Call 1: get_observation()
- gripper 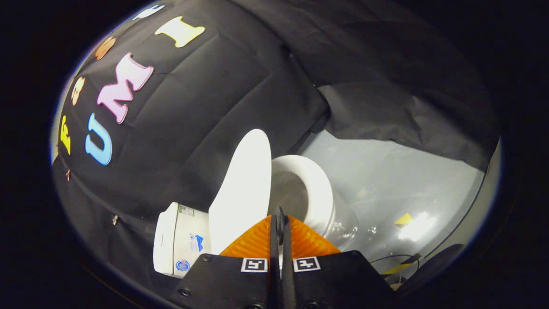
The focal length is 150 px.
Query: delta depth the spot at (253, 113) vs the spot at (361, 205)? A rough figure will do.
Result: 14 centimetres
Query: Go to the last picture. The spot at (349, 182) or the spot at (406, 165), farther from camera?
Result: the spot at (349, 182)
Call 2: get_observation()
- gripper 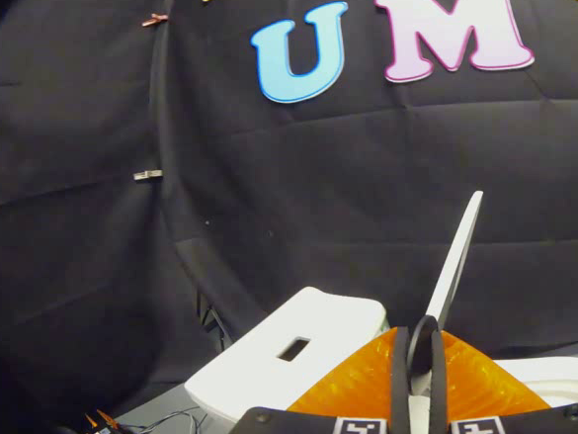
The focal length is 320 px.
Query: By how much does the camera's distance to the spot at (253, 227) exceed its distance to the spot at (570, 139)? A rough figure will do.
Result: 60 centimetres
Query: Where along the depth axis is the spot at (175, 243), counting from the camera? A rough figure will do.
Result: 131 centimetres
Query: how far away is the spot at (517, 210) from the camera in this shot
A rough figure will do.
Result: 60 centimetres
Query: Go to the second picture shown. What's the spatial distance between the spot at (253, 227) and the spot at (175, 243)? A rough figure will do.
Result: 44 centimetres
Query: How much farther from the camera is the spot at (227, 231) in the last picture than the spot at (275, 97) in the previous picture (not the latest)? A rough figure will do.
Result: 44 centimetres
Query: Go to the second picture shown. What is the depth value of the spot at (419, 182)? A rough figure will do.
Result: 72 centimetres
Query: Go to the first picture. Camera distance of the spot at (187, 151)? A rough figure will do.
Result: 70 centimetres
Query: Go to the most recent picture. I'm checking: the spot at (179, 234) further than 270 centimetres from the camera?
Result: no
